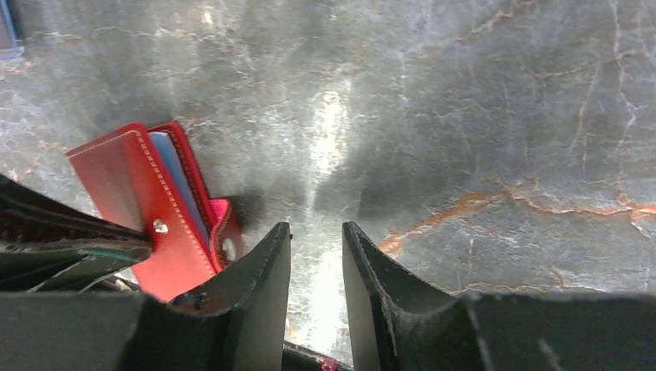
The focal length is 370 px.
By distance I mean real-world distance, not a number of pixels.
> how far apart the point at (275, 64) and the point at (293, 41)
1.2 cm.
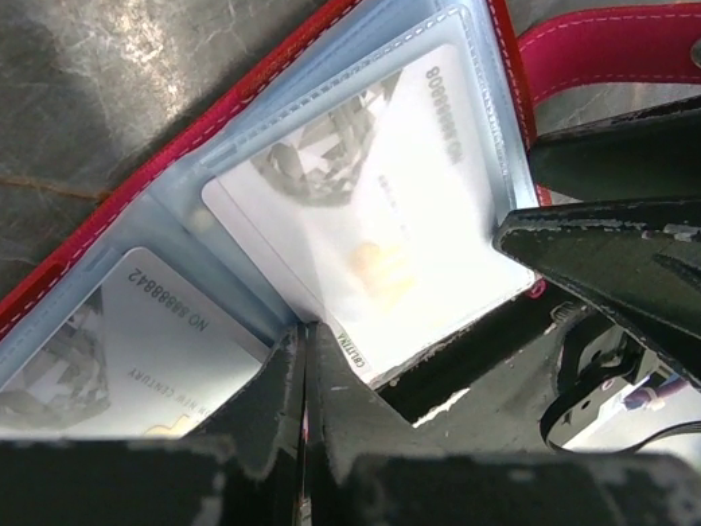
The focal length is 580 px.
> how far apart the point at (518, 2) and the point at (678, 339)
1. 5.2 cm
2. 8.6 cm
2
